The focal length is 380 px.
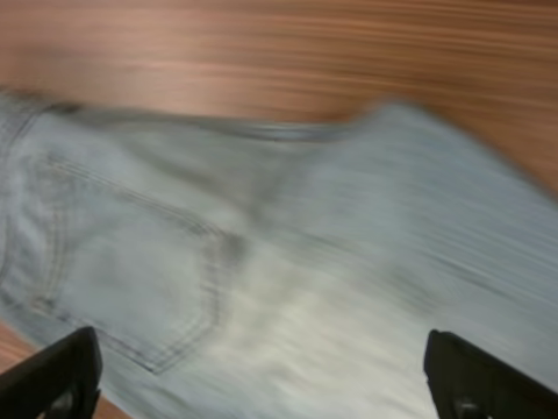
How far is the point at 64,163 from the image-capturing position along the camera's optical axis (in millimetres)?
259

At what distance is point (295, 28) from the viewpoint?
0.203 metres

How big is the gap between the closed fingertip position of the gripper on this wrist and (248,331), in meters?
0.155

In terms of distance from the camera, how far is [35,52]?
251 millimetres

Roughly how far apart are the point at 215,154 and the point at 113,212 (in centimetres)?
8.7

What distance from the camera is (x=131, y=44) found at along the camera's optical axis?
0.756 ft

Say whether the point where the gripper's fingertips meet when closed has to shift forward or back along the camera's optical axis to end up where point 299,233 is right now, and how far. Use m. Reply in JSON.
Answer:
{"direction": "forward", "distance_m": 0.127}

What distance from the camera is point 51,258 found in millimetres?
277

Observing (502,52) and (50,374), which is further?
(502,52)

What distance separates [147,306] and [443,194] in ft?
0.665

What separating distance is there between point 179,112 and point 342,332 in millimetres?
165

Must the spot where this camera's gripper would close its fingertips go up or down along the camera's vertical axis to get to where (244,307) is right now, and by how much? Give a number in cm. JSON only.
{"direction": "down", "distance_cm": 2.8}

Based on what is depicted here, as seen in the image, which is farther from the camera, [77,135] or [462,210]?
[77,135]

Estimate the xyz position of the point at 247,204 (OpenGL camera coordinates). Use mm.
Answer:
(-19, 3, -228)

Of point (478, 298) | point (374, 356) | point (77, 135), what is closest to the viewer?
point (478, 298)

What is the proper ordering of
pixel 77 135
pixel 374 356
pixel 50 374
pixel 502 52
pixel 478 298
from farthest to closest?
pixel 77 135
pixel 374 356
pixel 478 298
pixel 502 52
pixel 50 374

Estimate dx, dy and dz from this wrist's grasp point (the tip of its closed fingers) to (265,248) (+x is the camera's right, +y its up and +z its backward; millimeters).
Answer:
(-6, 11, -134)

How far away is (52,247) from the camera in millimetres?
275

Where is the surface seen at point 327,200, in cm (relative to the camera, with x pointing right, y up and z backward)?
(2.7, 0.5, -21.4)

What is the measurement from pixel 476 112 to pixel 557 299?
103 mm

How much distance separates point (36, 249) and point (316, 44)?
0.815 feet

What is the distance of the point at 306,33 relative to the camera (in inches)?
7.94

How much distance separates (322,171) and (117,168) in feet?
0.448

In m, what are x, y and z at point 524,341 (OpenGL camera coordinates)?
(0.129, -0.069, -0.199)

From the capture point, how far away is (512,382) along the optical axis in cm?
6.7

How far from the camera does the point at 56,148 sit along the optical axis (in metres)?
0.259

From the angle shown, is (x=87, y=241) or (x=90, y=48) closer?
(x=90, y=48)
